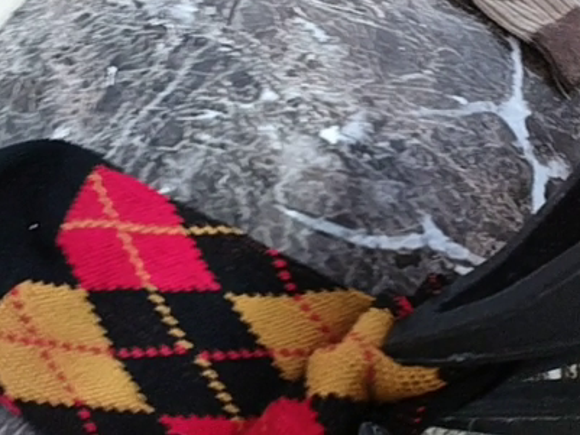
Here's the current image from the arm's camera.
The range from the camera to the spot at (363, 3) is 0.189 m.
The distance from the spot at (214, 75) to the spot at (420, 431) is 0.127 m.
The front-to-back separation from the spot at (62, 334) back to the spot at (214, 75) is 0.047 m.
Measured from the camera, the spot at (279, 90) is 0.164 m away.
